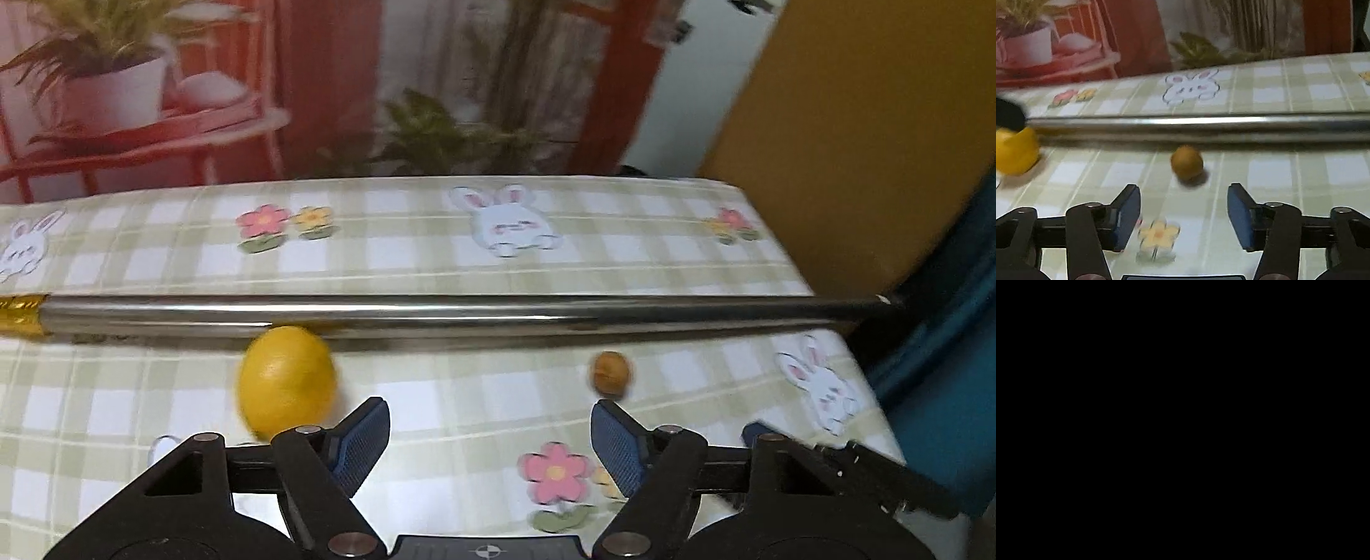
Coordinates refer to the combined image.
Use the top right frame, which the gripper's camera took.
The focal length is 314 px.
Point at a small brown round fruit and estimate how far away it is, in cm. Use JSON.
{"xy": [1187, 163], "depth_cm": 25.0}
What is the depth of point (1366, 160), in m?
0.231
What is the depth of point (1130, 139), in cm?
31.1
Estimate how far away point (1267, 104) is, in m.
0.333
